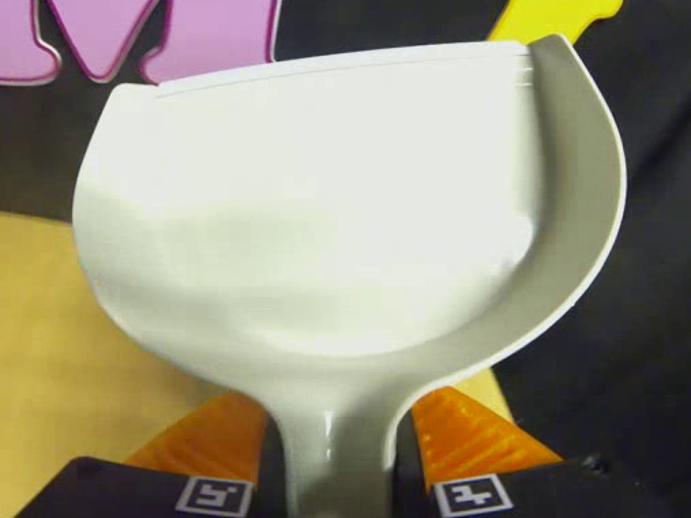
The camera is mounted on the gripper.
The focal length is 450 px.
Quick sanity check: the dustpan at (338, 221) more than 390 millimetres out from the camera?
nope
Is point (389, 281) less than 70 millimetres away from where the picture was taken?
nope
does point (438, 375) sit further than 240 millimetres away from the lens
nope
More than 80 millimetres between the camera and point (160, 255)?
yep
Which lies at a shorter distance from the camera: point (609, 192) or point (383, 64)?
point (609, 192)
